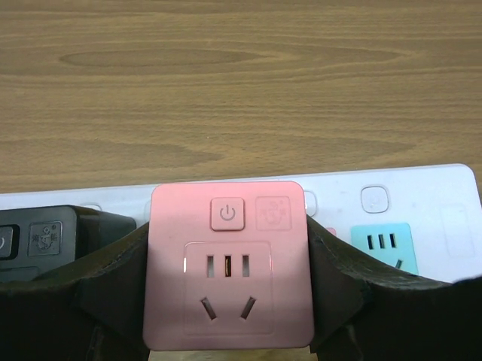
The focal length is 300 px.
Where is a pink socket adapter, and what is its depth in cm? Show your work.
Location: (228, 282)
Opposite edges: (147, 267), (309, 264)
Span in pixels = √((309 - 147)² + (267 - 264)²) = 162 px
True span ≈ 5.8 cm
Distance from the camera = focal length · true span / span in pixels = 300 · 5.8 / 162 = 10.7 cm
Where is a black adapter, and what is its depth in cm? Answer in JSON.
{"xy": [91, 229], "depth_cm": 12.7}
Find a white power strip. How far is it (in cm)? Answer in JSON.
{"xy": [434, 198], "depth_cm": 17.9}
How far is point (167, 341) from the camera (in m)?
0.10
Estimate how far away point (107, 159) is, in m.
0.20
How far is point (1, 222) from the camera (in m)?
0.12
